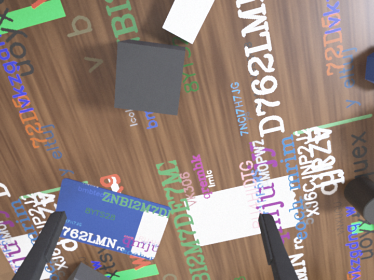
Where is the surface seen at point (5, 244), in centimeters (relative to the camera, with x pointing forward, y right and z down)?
(25.5, -14.9, 8.6)

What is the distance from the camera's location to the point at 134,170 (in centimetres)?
23.3

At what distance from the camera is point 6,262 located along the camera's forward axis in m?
1.37

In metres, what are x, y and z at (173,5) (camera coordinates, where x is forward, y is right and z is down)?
(0.179, -0.008, -0.078)

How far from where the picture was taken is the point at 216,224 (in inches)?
9.81

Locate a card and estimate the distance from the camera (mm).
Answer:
(111, 219), 246 mm

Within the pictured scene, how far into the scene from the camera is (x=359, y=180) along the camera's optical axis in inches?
9.08

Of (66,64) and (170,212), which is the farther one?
(170,212)

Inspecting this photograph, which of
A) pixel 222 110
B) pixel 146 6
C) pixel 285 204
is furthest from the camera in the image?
pixel 285 204

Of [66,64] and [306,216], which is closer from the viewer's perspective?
[66,64]

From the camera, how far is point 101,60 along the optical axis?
20.5 centimetres

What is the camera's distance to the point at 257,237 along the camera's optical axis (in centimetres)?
25.4

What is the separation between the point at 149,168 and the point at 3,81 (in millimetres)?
115

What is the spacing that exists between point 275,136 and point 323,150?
3.8cm

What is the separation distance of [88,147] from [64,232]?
0.259ft

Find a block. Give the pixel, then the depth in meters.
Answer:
(148, 76), 0.173 meters

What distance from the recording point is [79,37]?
200 mm

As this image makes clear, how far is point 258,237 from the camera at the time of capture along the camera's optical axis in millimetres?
254

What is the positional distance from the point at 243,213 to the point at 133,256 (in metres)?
0.10

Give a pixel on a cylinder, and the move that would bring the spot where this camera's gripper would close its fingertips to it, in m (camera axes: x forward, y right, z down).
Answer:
[361,197], offset (0.092, 0.132, 0.010)
